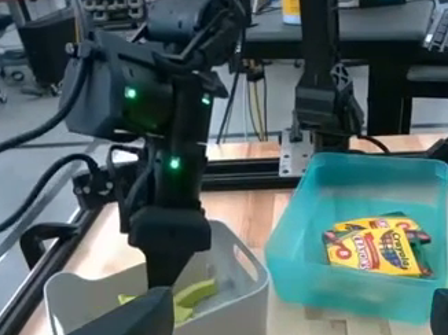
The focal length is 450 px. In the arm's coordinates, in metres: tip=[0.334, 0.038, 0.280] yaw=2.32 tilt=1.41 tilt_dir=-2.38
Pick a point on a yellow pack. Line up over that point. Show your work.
Yellow pack: pixel (373, 250)
Where the gripper would land: below the image
Error right in the image ≈ 0.097 m
Error up in the image ≈ 0.345 m
Image right, in the arm's axes = (cos(yaw), sin(yaw)) = (cos(2.32), sin(2.32)) = (-0.681, 0.732)
Image up, in the arm's axes = (-sin(yaw), cos(yaw)) = (-0.732, -0.681)
Move = error right × image right + error up × image up = 0.097 × (-0.681, 0.732) + 0.345 × (-0.732, -0.681) = (-0.319, -0.164) m
Goal = tip + move = (0.334, 0.038) + (-0.319, -0.164) = (0.015, -0.126) m
Length of the move = √((-0.319)² + (-0.164)²) = 0.359 m
Lined up already (within 0.02 m)? 0.359 ≥ 0.02, so no
